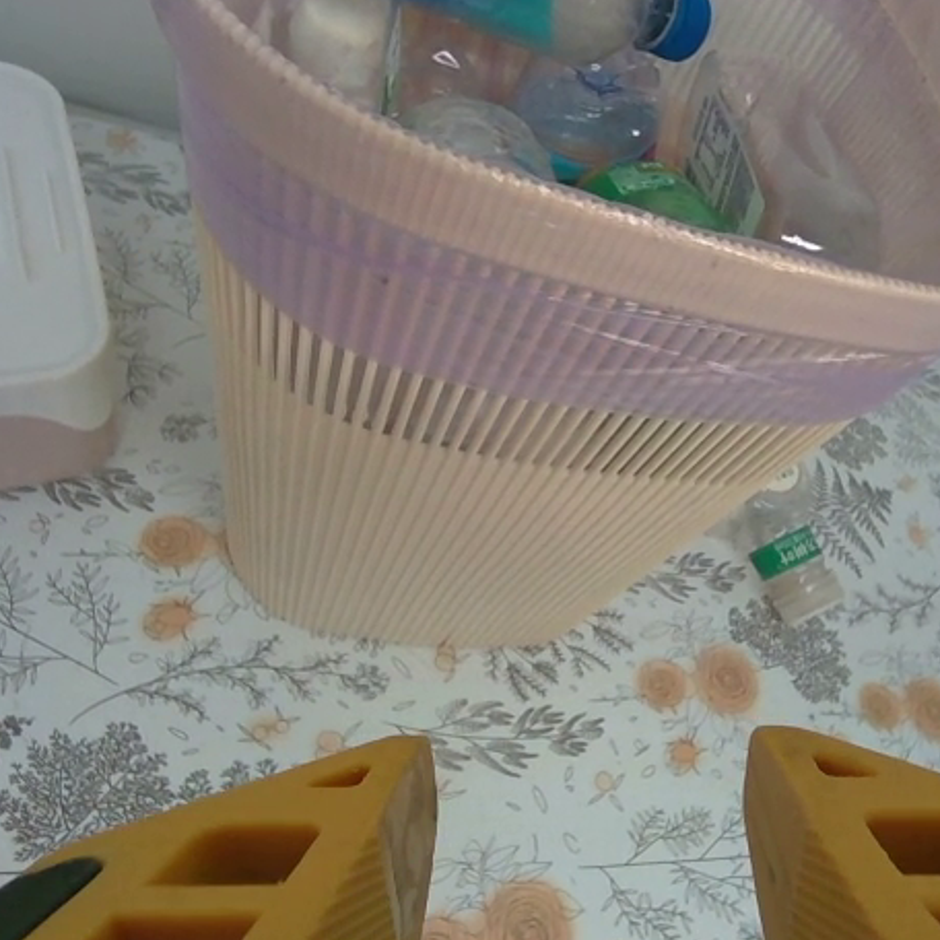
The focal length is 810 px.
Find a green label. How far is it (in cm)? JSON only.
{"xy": [790, 561], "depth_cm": 47.5}
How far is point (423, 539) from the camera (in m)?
0.288
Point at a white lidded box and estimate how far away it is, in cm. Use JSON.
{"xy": [7, 324], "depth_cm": 32.0}
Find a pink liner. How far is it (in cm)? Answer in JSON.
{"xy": [522, 341], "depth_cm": 18.5}
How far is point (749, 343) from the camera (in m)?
0.186
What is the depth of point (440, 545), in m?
0.292
